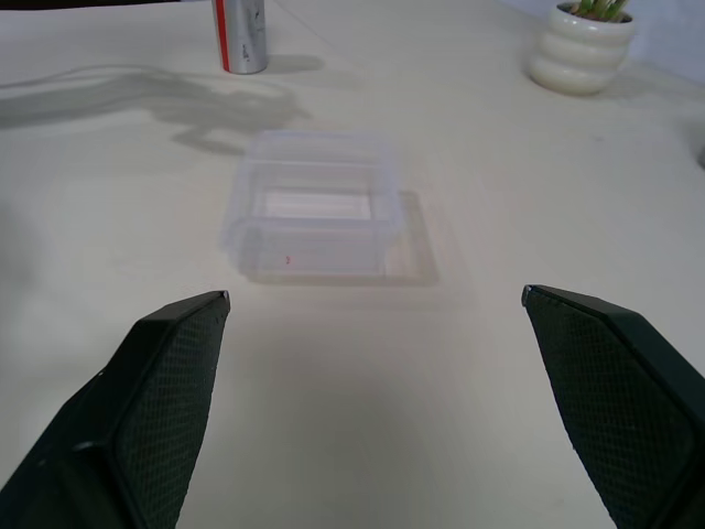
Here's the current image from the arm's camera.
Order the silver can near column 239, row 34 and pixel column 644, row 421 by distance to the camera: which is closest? Pixel column 644, row 421 is nearer.
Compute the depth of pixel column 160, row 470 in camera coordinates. Pixel column 160, row 470 sits about 65 mm away.
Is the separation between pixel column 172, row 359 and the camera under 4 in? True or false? True
